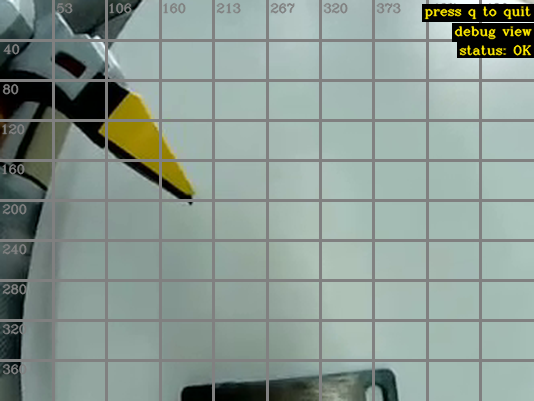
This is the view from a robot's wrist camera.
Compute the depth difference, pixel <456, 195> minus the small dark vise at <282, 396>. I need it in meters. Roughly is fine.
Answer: 0.10 metres.
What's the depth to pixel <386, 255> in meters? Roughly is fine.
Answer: 0.23 metres.
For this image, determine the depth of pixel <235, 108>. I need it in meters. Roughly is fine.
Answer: 0.32 metres.
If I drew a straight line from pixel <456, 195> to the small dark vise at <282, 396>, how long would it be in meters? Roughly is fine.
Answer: 0.21 metres.
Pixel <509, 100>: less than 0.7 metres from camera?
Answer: Yep.
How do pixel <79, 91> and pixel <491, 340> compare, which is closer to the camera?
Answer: Pixel <79, 91>.
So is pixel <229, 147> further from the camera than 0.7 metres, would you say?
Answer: Nope.
